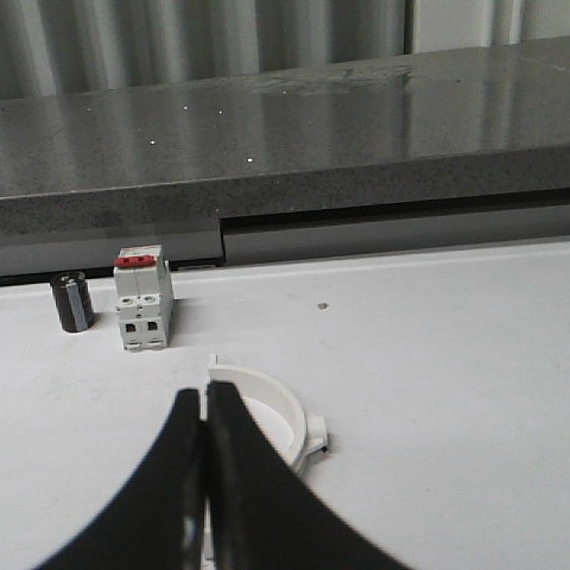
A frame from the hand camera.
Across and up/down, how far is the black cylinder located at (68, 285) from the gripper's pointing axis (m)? left by 0.117 metres, down by 0.113 metres
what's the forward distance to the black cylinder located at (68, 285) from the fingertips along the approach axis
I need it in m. 0.358 metres
